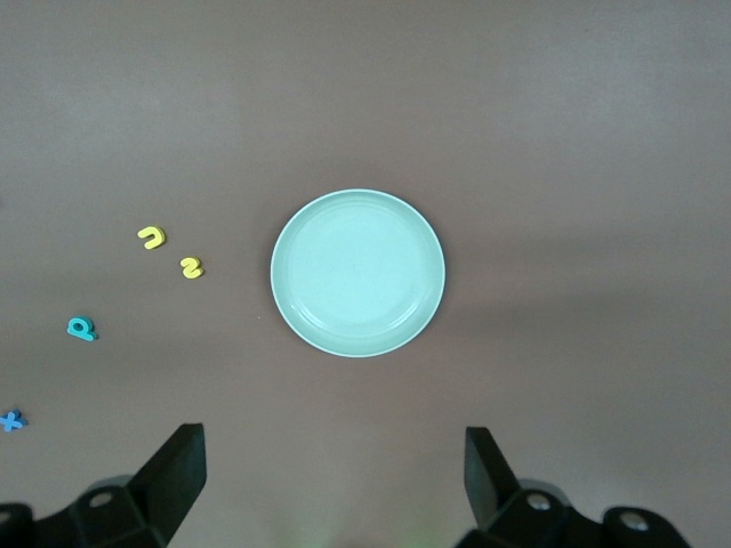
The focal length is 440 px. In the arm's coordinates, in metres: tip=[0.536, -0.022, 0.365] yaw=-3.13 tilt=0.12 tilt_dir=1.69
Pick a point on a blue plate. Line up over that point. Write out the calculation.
Blue plate: at (359, 257)
Where the gripper would land: (351, 255)
Error right in the picture: about 0.008 m
Error up in the picture: about -0.003 m
Picture right, in the arm's axes = (cos(yaw), sin(yaw)) = (cos(-3.13), sin(-3.13)) = (-1.000, -0.012)
Picture up, in the arm's axes = (-sin(yaw), cos(yaw)) = (0.012, -1.000)
Move = error right * picture right + error up * picture up = 0.008 * (-1.000, -0.012) + (-0.003) * (0.012, -1.000) = (-0.008, 0.003) m
Target = tip + move = (0.536, -0.022) + (-0.008, 0.003) = (0.528, -0.019) m
Distance to move = sqrt((-0.008)^2 + 0.003^2) = 0.009 m
Lined up to begin with (within 0.02 m)? 0.009 < 0.02, so yes
